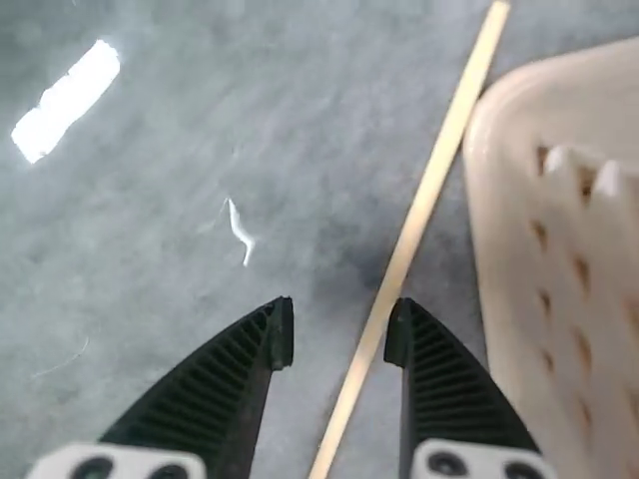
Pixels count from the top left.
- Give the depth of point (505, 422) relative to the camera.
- I'd say 0.084 meters.
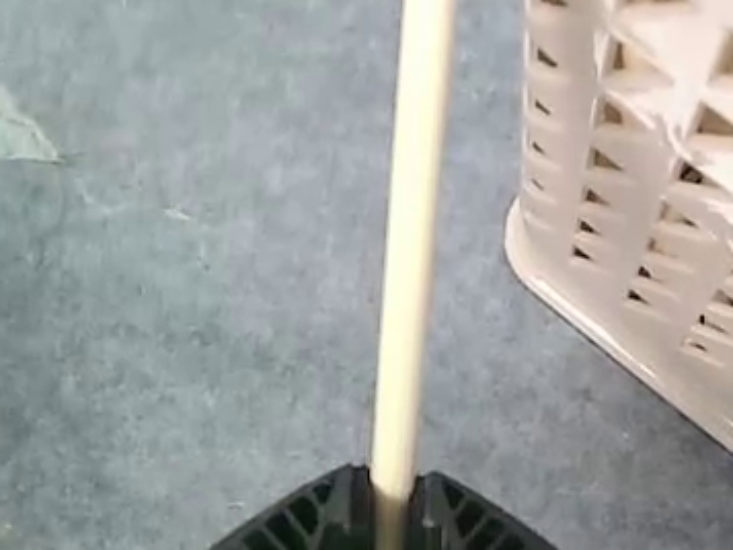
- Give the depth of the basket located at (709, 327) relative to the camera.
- I'd say 0.180 meters.
